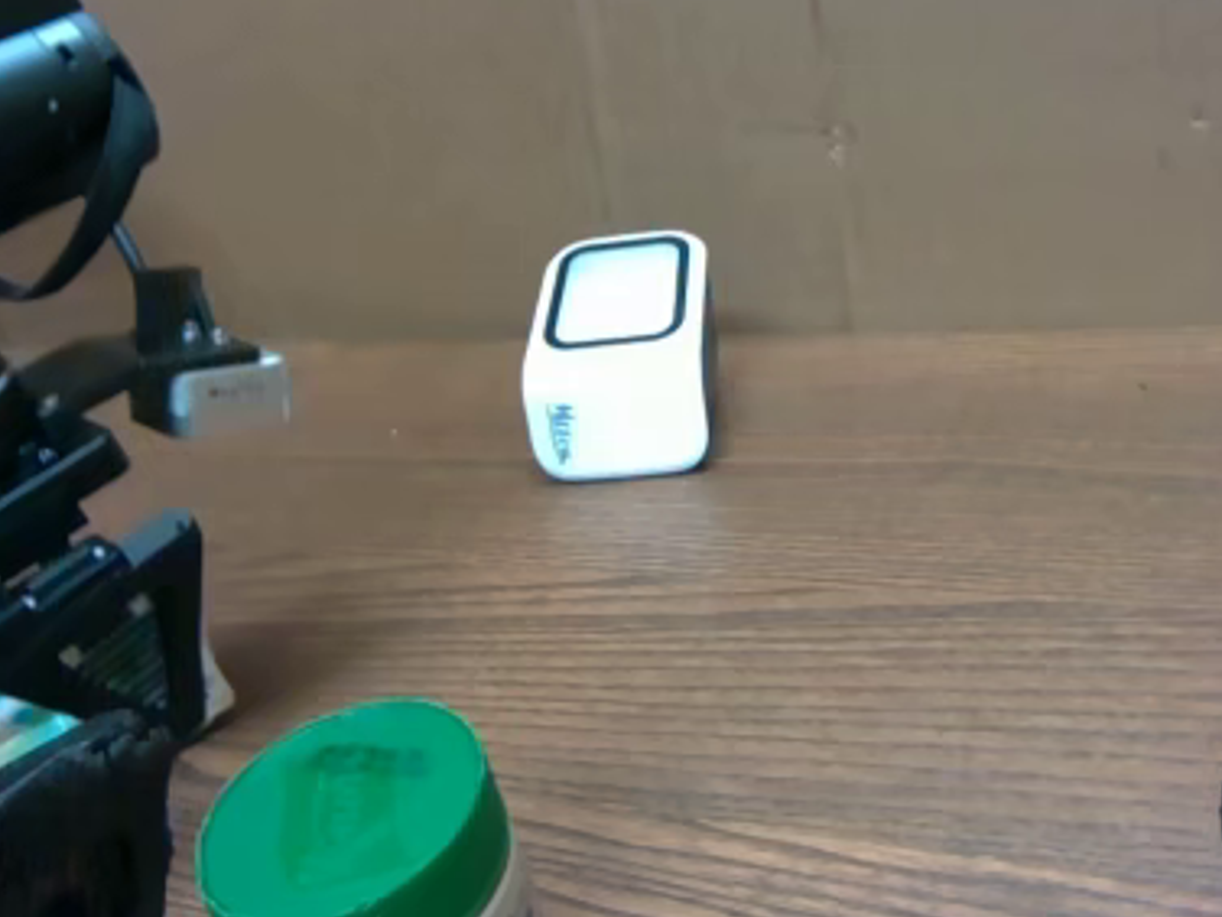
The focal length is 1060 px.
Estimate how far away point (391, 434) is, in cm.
61.8
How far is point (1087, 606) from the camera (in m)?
0.389
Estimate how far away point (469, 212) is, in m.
0.708
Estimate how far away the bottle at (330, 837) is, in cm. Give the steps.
Actual size ~ 6.9 cm
Opposite edges: (203, 837), (511, 837)
Size in the image = 511 - 203 = 308 px
Distance from the camera = focal length * actual size / size in the image = 1060 * 6.9 / 308 = 23.7 cm
